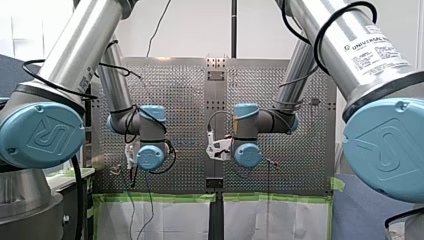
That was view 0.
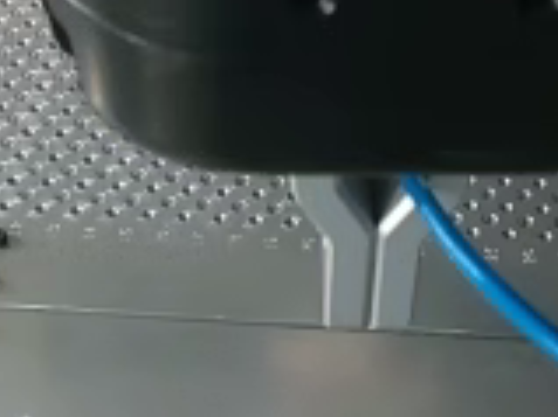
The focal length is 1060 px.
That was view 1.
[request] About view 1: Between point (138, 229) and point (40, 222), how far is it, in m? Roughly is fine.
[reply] It's about 0.05 metres.
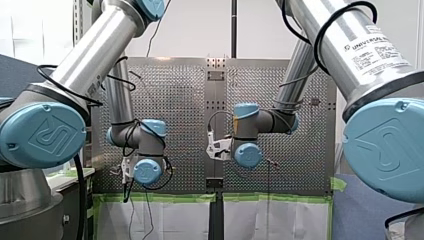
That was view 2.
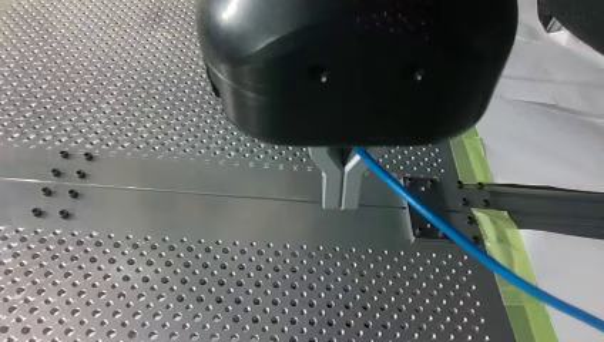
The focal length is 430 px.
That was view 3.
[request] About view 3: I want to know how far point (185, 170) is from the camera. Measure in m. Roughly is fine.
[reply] Estimated at 0.57 metres.
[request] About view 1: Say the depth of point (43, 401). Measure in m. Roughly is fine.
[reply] Approximately 0.51 metres.
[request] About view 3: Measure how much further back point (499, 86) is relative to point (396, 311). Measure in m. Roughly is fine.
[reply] About 0.30 metres further away.
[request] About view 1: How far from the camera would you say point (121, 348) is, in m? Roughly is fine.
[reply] About 0.53 metres.
